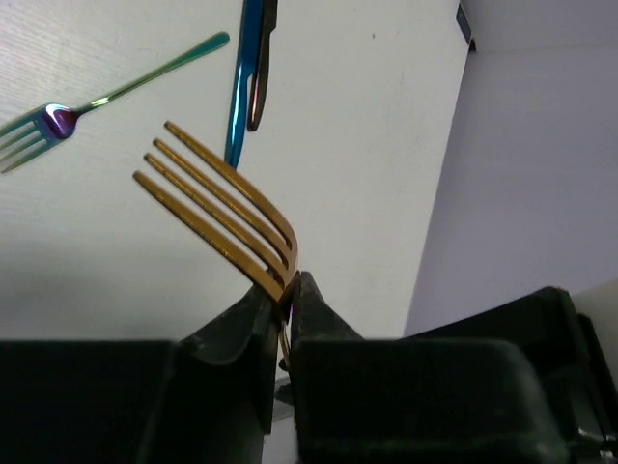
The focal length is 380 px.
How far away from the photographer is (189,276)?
353mm

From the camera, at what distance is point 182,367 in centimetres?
3.7

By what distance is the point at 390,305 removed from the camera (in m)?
0.752

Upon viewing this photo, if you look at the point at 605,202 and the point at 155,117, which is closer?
the point at 155,117

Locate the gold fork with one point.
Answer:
(217,193)

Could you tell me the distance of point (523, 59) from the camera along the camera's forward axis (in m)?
0.813

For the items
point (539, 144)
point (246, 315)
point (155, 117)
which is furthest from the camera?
point (539, 144)

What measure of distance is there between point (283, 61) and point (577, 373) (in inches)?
14.32

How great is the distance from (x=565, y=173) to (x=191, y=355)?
35.34 inches

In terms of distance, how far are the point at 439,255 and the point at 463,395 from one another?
89.4 cm

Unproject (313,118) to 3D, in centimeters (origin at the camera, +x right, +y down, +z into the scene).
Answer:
(1.4, -13.9, 44.9)

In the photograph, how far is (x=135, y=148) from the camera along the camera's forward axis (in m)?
0.288

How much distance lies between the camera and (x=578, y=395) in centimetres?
13.0

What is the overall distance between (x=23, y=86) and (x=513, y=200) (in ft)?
2.752

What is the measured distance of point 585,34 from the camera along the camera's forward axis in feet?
2.387

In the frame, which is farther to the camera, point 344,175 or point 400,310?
point 400,310

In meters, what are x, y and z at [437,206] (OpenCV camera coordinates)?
(0.319, -0.069, 0.887)

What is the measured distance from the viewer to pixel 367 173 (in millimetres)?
575
